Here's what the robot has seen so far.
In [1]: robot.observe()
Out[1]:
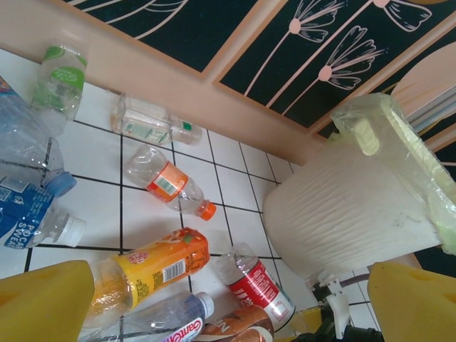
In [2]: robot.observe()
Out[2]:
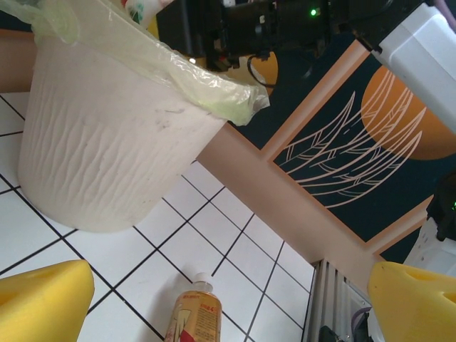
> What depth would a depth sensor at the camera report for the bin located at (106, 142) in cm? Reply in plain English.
As far as I can tell, the bin located at (106, 142) is 30.7 centimetres from the camera.
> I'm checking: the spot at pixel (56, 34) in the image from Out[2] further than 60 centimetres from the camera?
no
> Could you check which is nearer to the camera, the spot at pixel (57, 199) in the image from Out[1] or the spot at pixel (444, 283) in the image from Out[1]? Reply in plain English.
Between the spot at pixel (57, 199) in the image from Out[1] and the spot at pixel (444, 283) in the image from Out[1], the one closer to the camera is the spot at pixel (444, 283) in the image from Out[1].
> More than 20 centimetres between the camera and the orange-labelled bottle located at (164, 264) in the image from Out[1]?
yes
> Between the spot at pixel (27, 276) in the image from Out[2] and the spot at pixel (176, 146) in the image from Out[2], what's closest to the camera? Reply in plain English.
The spot at pixel (27, 276) in the image from Out[2] and the spot at pixel (176, 146) in the image from Out[2] differ in depth, and the closer of them is the spot at pixel (27, 276) in the image from Out[2].
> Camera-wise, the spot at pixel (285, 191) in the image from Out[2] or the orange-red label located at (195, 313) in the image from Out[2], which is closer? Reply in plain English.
Looking at the spot at pixel (285, 191) in the image from Out[2] and the orange-red label located at (195, 313) in the image from Out[2], the camera sits closer to the orange-red label located at (195, 313) in the image from Out[2].
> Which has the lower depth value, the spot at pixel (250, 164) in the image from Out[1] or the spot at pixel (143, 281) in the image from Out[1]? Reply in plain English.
Measured from the camera, the closer of the spot at pixel (250, 164) in the image from Out[1] and the spot at pixel (143, 281) in the image from Out[1] is the spot at pixel (143, 281) in the image from Out[1].
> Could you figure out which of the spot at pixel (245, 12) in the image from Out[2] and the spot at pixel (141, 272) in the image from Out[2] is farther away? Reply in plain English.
Of the spot at pixel (245, 12) in the image from Out[2] and the spot at pixel (141, 272) in the image from Out[2], the more remote from the camera is the spot at pixel (141, 272) in the image from Out[2].
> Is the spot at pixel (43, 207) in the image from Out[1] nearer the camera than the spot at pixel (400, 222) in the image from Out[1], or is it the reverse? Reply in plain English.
Out of the spot at pixel (43, 207) in the image from Out[1] and the spot at pixel (400, 222) in the image from Out[1], closest to the camera is the spot at pixel (43, 207) in the image from Out[1].
